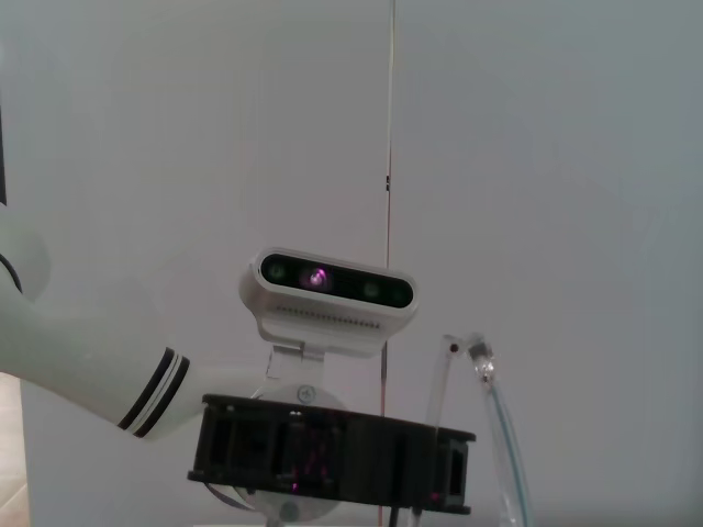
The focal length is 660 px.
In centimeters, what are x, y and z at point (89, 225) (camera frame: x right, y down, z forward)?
(-27.8, -4.1, 69.3)

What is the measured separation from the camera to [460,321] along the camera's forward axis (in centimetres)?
71.0

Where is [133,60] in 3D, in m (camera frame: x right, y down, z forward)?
(-0.226, -0.205, 0.673)

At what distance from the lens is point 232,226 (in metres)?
0.695

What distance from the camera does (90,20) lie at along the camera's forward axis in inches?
26.27

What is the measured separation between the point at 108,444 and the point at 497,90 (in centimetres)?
55.5

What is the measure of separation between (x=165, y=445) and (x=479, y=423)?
34.1 cm

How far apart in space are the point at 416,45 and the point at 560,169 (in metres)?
0.195

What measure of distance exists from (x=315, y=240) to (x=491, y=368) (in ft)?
0.764

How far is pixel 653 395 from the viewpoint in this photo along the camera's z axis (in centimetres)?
72.5

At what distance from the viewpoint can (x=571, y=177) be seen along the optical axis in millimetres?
693

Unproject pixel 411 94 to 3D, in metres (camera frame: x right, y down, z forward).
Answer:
(0.053, -0.173, 0.678)

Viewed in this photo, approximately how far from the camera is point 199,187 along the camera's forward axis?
0.690 meters

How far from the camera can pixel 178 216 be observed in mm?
693

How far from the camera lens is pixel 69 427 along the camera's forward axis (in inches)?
28.38

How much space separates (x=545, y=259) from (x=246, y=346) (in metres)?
0.330

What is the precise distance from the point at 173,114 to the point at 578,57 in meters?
0.415

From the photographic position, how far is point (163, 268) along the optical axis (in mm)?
699
